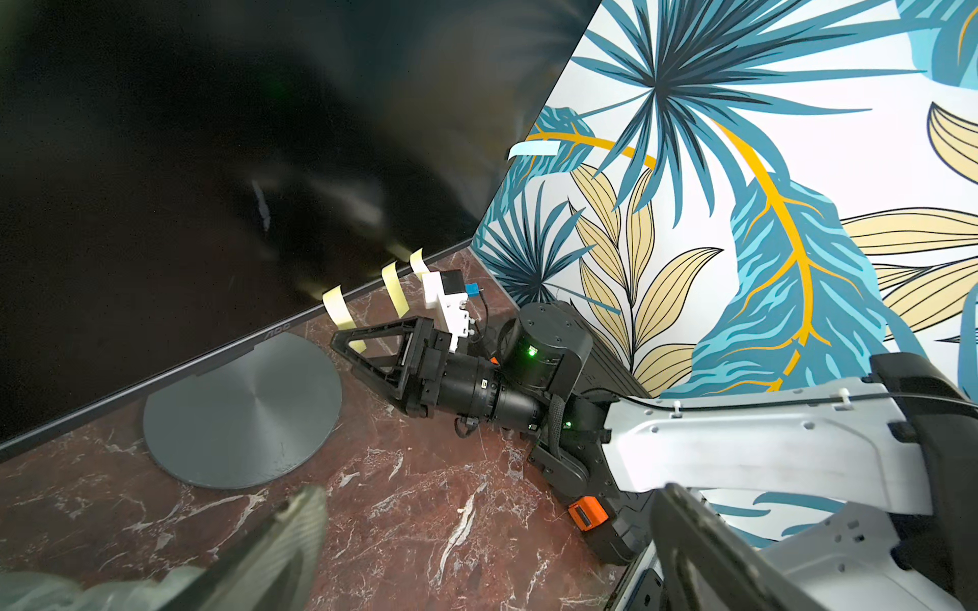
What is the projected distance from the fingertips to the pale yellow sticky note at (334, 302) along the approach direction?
250 millimetres
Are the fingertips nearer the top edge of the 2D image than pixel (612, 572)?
yes
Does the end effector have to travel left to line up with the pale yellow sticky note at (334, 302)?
yes
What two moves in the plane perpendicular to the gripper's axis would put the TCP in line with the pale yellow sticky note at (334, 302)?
left 157 millimetres, down 67 millimetres
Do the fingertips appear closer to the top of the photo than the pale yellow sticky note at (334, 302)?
no
